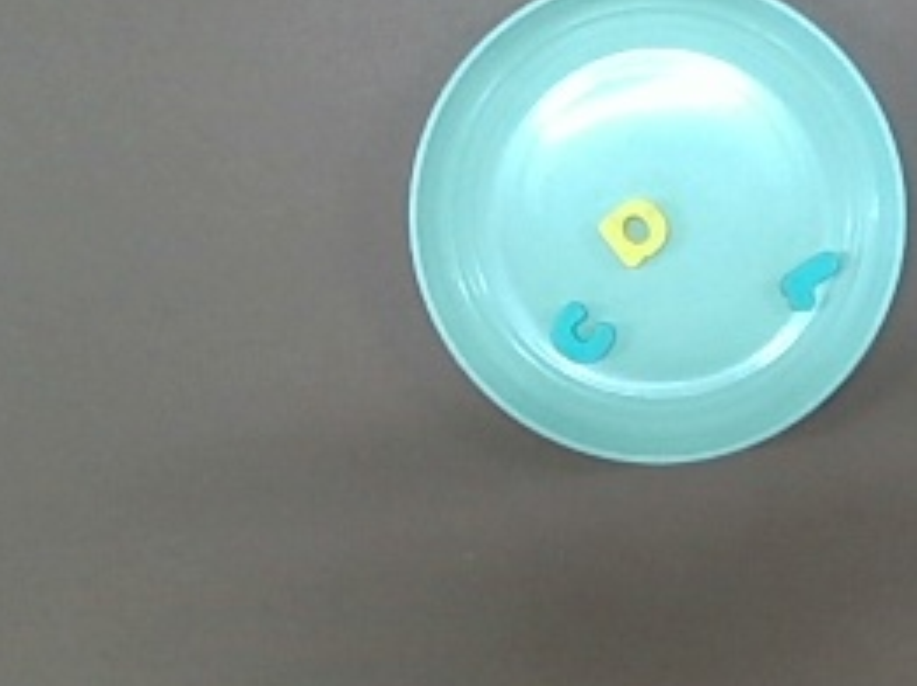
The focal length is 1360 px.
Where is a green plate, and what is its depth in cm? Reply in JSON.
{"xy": [656, 187], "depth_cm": 56.1}
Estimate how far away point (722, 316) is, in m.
0.564
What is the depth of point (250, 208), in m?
0.572
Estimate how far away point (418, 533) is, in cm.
57.9
